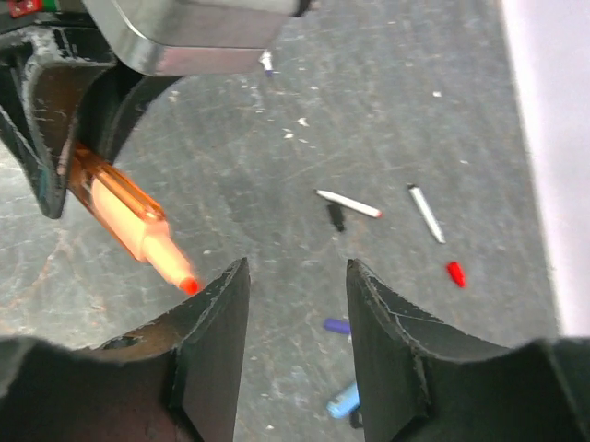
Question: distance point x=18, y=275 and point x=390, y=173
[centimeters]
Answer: That's roughly 40.0 cm.

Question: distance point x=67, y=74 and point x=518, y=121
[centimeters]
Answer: That's roughly 61.1 cm.

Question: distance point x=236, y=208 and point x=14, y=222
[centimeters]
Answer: That's roughly 19.9 cm.

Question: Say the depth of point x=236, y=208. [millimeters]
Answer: Somewhere near 421 mm.

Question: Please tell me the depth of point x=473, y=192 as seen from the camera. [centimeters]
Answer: The camera is 53.1 cm from point x=473, y=192.

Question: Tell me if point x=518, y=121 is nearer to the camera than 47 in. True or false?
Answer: true

